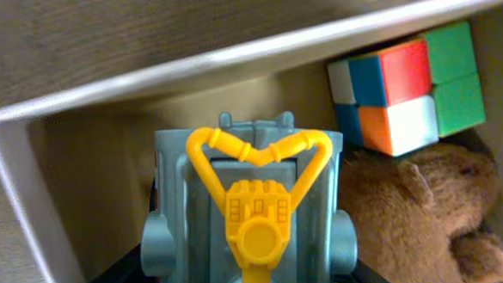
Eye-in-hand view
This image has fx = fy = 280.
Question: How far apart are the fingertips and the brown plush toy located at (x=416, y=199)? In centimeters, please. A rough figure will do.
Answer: 9 centimeters, roughly.

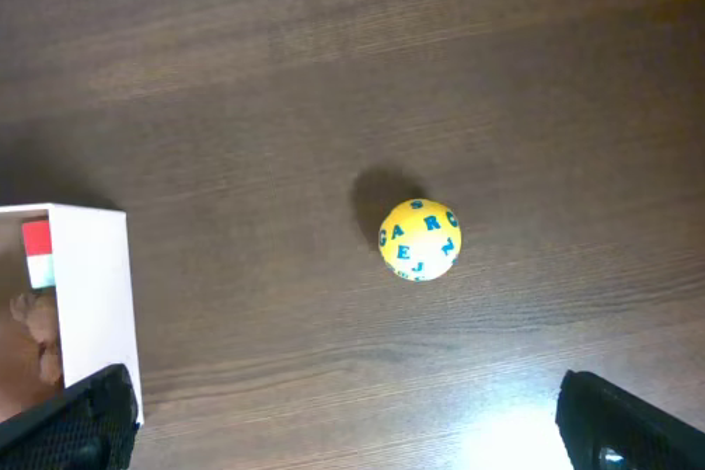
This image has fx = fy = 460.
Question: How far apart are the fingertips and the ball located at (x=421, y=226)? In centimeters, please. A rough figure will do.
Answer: 26 centimeters, roughly.

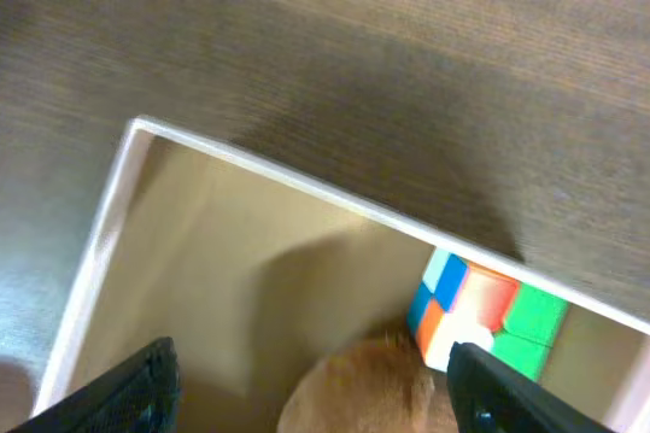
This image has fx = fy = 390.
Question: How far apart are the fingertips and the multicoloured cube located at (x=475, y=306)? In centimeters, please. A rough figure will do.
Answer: 10 centimeters, roughly.

